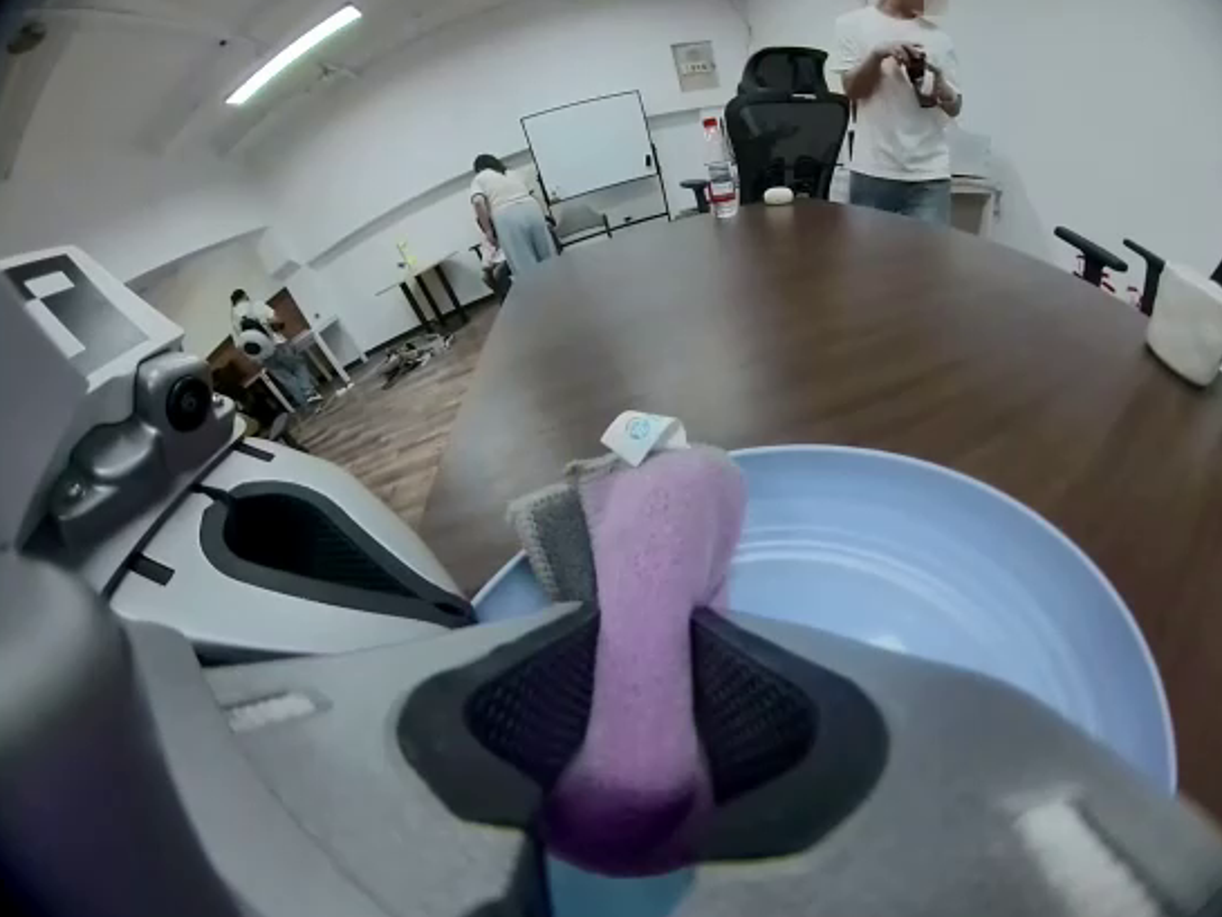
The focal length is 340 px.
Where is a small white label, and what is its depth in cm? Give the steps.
Pixel: (640, 431)
Edge pixels: (609, 448), (677, 419)
Size in the image = √((677 − 609)² + (448 − 419)²) = 74 px
Physical size ≈ 2.7 cm
Distance = focal length × physical size / size in the image = 340 × 2.7 / 74 = 12.4 cm
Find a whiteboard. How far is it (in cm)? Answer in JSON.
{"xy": [595, 146], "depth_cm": 289.4}
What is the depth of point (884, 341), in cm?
22.8
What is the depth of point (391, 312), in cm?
353.9
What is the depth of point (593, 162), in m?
2.99
